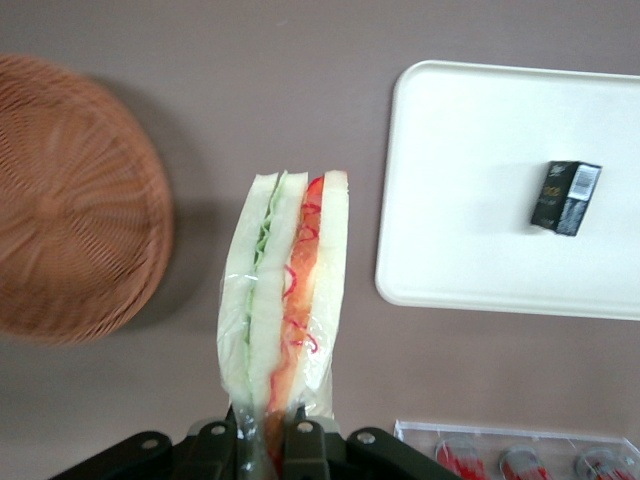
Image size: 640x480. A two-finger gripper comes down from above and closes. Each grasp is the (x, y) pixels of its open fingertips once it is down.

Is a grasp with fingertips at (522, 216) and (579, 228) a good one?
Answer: Yes

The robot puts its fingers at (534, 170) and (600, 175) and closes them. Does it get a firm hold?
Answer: Yes

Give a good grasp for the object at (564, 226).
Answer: [[539, 235], [581, 156]]

